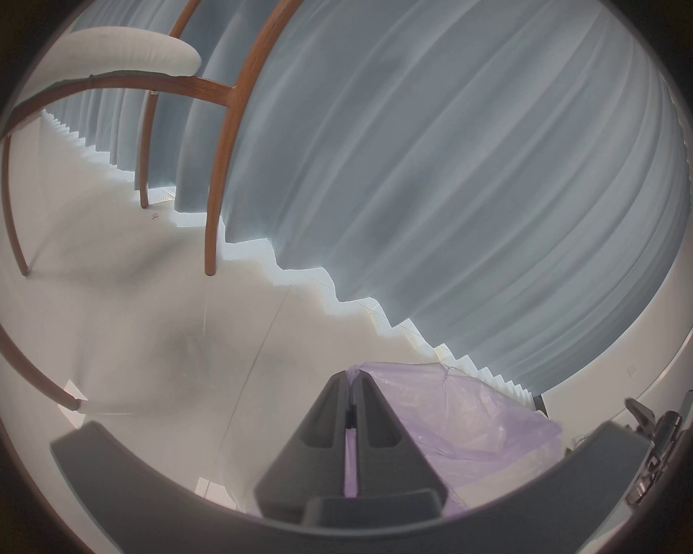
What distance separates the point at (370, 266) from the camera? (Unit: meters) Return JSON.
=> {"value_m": 0.470}
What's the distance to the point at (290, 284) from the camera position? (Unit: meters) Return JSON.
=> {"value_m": 0.538}
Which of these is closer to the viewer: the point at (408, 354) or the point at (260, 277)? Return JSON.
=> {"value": "point at (260, 277)"}
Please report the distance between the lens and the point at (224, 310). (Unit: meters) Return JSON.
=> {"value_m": 0.375}
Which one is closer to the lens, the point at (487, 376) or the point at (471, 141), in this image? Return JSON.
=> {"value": "point at (471, 141)"}
